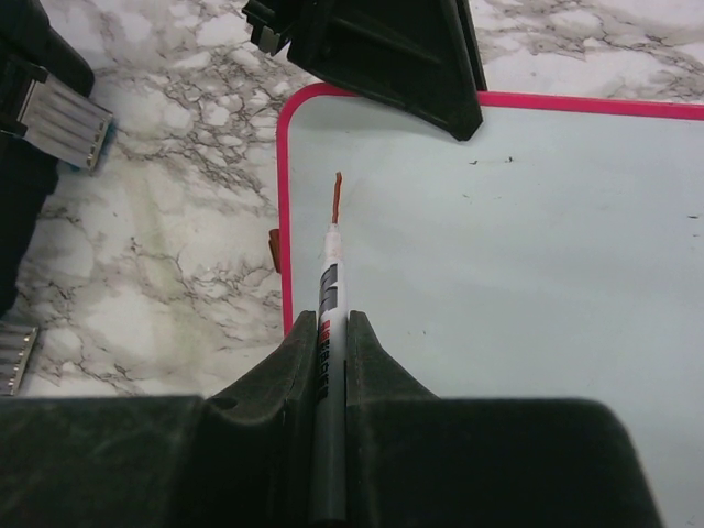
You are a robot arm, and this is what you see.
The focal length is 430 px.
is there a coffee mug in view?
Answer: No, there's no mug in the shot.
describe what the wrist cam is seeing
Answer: A black gripper holds a slim white pen-like item with a reddish-brown tip over a pink-edged white board on a marbled surface, with other black gripper parts at the top and left.
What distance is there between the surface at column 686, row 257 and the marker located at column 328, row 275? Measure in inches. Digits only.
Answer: 6.8
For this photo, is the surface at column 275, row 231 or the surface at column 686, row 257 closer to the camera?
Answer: surface at column 686, row 257
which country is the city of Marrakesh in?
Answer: Marrakesh is in Morocco.
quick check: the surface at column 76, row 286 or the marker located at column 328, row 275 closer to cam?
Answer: marker located at column 328, row 275
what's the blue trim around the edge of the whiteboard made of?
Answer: The trim around the board is pink, not blue, and I can't tell for sure what it's made of.
